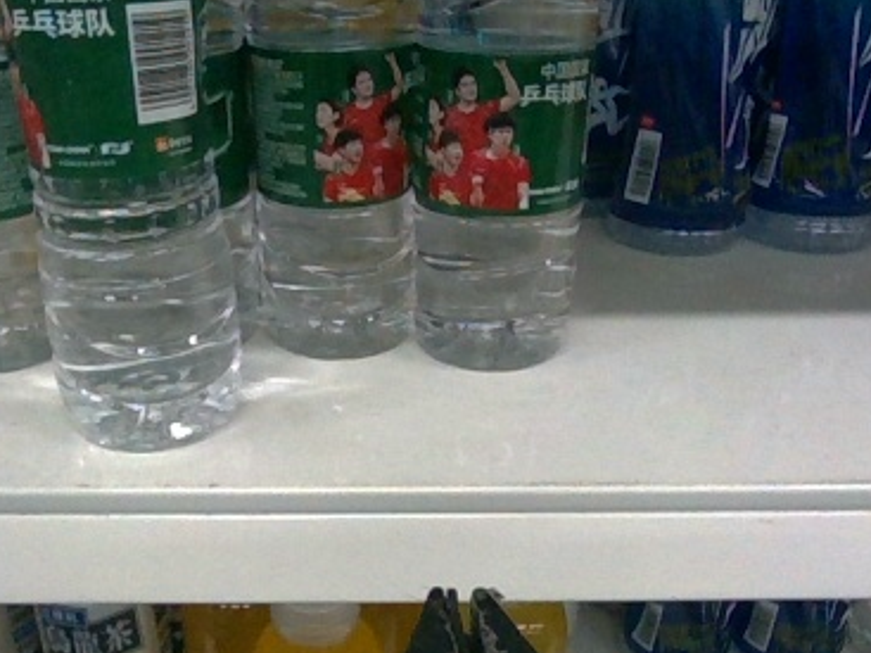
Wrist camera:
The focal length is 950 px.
Do you know how wide the green wrap label seen at x=328, y=110 is? -> 2.0 inches.
Let me know the depth of the green wrap label seen at x=328, y=110. -> 12.8 inches.
